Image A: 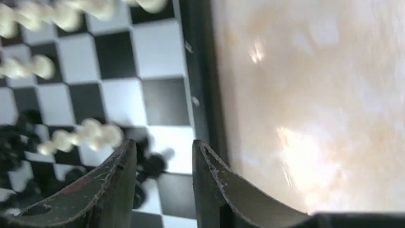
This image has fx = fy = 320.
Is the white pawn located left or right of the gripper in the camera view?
Left

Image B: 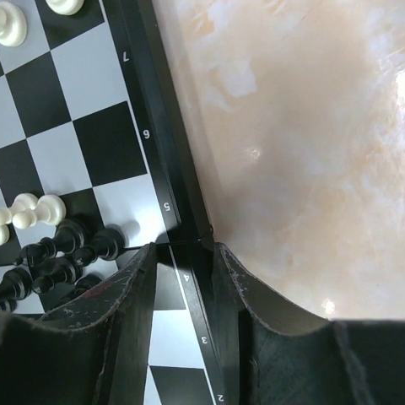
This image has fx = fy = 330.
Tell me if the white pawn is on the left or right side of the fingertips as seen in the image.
Left

